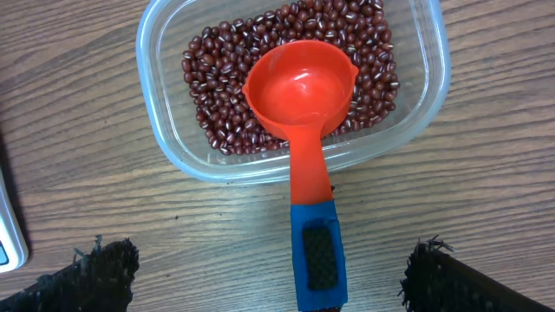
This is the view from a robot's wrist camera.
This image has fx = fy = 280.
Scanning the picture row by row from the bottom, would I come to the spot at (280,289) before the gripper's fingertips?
Yes.
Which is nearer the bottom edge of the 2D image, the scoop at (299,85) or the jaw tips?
The jaw tips are nearer the bottom of the 2D image than the scoop at (299,85).
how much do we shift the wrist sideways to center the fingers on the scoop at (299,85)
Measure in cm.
Measured left/right from the fingertips, the scoop at (299,85) sits 1.5cm to the right.
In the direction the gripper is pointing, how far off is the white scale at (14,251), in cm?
In the gripper's forward direction, the gap from the tips to the white scale at (14,251) measures 10.9cm.
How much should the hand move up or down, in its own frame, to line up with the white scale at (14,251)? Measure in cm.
For the arm to point straight at the white scale at (14,251), its up/down shift in gripper coordinates is 10.3cm down.
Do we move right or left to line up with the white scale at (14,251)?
Horizontally, the white scale at (14,251) is offset from the gripper to the left.
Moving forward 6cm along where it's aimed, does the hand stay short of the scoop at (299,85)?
Yes.
